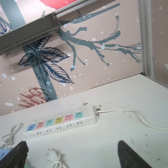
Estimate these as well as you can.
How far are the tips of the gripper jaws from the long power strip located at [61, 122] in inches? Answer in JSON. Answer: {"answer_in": 12}
